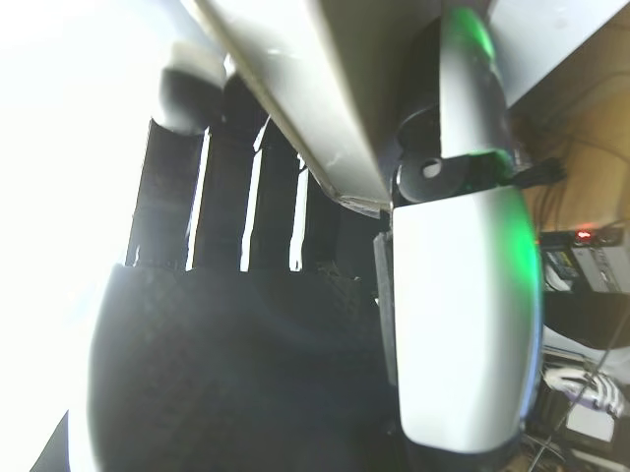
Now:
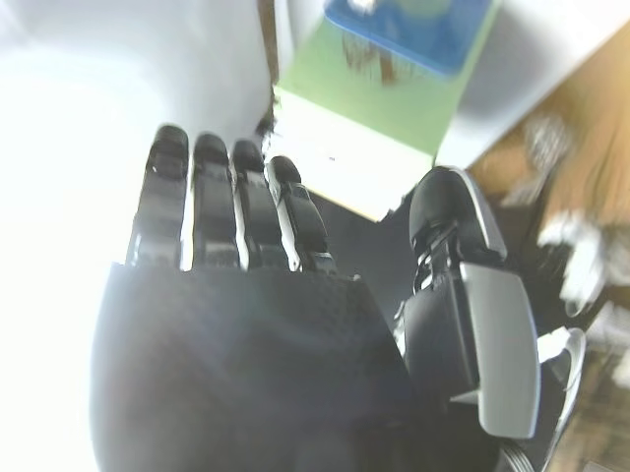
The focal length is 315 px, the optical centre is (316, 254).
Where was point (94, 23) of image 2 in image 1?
out of view
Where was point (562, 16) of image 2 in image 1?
[531, 47]
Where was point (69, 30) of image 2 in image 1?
out of view
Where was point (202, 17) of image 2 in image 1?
out of view
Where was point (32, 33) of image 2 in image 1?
out of view
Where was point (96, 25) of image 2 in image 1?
out of view
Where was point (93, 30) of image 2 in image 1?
out of view
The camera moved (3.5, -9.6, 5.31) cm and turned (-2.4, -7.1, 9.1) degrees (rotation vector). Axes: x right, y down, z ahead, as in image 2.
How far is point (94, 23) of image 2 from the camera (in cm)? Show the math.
Match in image 1: out of view, so can't triangulate
Estimated depth ≈ 28.8 cm
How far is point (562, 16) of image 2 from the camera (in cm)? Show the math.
Match in image 1: (531, 47)
Lens distortion: too large to triangulate
Estimated depth ≈ 29.5 cm
